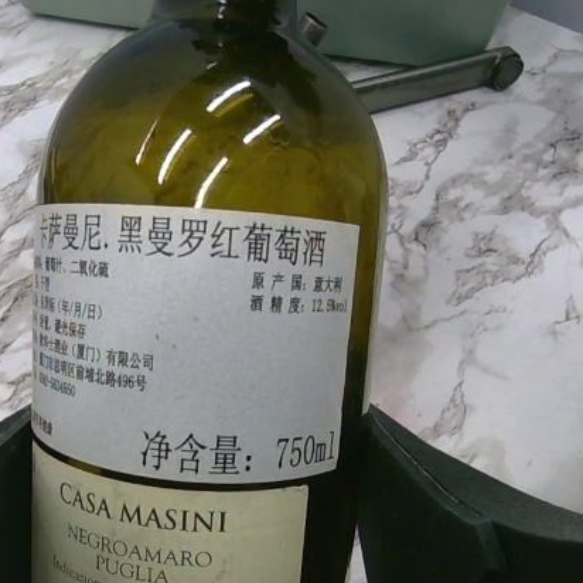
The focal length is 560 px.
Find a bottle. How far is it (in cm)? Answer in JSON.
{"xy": [210, 215], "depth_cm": 8.8}
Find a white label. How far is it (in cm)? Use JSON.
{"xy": [194, 326], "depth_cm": 9.1}
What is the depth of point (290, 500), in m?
0.100
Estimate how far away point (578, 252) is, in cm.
34.4
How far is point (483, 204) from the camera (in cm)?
36.7
